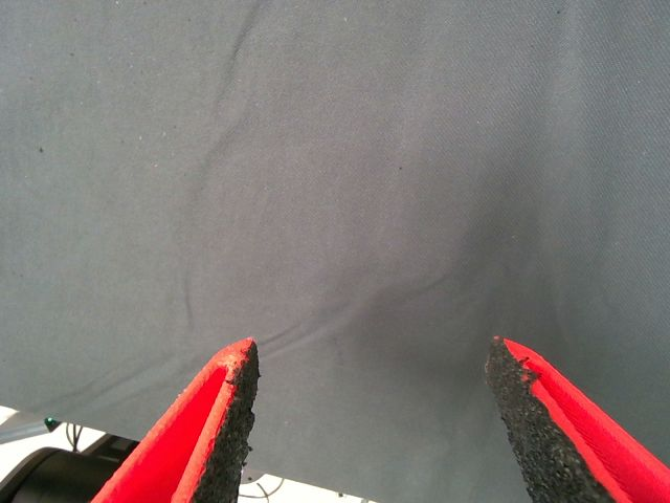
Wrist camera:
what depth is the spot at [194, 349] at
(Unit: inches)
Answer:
8.1 in.
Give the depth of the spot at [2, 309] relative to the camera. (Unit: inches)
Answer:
8.3 in.
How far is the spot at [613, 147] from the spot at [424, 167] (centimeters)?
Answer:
7.7 cm.
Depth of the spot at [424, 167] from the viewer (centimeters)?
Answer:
17.2 cm.
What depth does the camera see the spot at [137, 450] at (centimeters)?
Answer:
6.3 cm.
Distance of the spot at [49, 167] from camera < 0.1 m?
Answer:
No.
